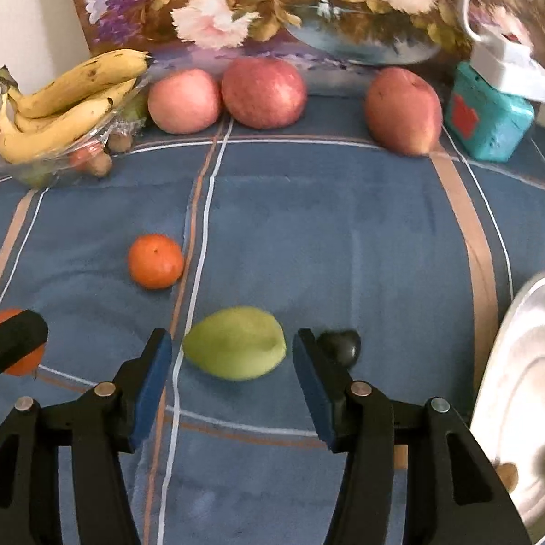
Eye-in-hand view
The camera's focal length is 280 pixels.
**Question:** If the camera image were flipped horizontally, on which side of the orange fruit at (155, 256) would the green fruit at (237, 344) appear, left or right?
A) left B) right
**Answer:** A

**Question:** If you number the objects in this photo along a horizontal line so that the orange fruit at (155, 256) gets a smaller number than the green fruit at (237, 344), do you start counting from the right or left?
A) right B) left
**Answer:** B

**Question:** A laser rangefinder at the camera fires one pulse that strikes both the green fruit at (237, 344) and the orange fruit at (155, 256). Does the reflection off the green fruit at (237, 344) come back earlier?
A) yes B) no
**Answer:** A

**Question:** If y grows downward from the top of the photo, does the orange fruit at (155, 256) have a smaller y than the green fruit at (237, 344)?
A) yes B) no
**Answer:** A

